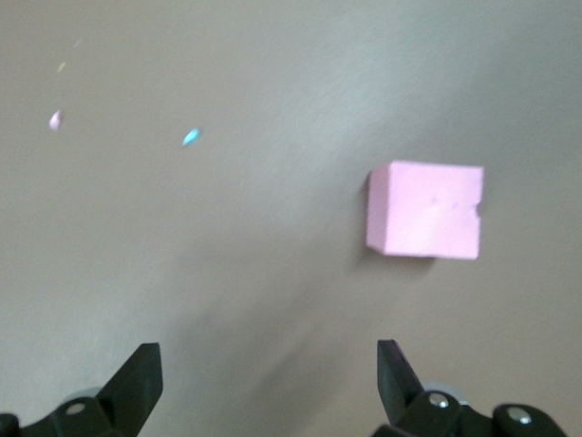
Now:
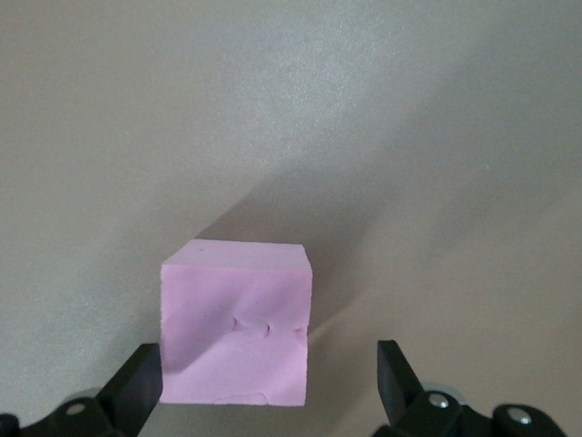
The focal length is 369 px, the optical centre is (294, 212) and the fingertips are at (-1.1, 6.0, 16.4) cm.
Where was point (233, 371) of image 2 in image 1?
[432, 230]
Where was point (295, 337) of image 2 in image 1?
[473, 210]
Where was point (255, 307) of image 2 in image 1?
[446, 190]
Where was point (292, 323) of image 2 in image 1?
[471, 201]
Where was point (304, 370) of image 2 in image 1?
[477, 232]
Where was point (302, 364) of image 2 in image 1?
[476, 228]
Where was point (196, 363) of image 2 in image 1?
[409, 225]
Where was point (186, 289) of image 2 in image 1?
[405, 178]
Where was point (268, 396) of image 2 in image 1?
[453, 248]
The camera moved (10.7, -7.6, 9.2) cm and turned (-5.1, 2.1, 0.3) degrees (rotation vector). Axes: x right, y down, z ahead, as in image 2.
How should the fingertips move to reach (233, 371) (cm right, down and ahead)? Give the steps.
Match in image 1: (432, 230)
Lens distortion: small
Without the rotation = (432, 230) rotated by (5.1, -2.1, -0.3) degrees = (417, 196)
Shift in x = 417 - 233 = 184 px
Pixels from centre = 417 - 294 = 123 px
Depth = (focal length * move right - pixels from centre * move ahead) / shift = (369 * 10.7 - 123 * 9.2) / 184 = (3948.3 - 1131.6) / 184 = 2816.7 / 184 = 15.3 cm
Right of the camera = (x - centre x) * depth / focal length = (233 - 294) * 15.3 / 369 = -2.5 cm
Down from the camera = (y - centre y) * depth / focal length = (371 - 212) * 15.3 / 369 = 6.6 cm
Offset = (right, down, depth) - fingertips = (-2.5, 6.6, 15.3) - (-1.1, 6.0, 16.4) = (-1.4, 0.6, -1.1) cm
Is that point where the fingertips would close? yes
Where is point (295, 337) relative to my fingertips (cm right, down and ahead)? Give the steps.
Match in image 1: (473, 210)
Lens distortion: small
Without the rotation = (473, 210) rotated by (5.1, -2.1, -0.3) degrees = (457, 176)
Shift in x = 457 - 295 = 162 px
Pixels from centre = 457 - 294 = 163 px
Depth = (focal length * move right - pixels from centre * move ahead) / shift = (369 * 10.7 - 163 * 9.2) / 162 = (3948.3 - 1499.6) / 162 = 2448.7 / 162 = 15.1 cm
Right of the camera = (x - centre x) * depth / focal length = (295 - 294) * 15.1 / 369 = 0.0 cm
Down from the camera = (y - centre y) * depth / focal length = (337 - 212) * 15.1 / 369 = 5.1 cm
Offset = (right, down, depth) - fingertips = (0.0, 5.1, 15.1) - (-1.1, 6.0, 16.4) = (1.1, -0.9, -1.3) cm
Is that point where the fingertips would close? yes
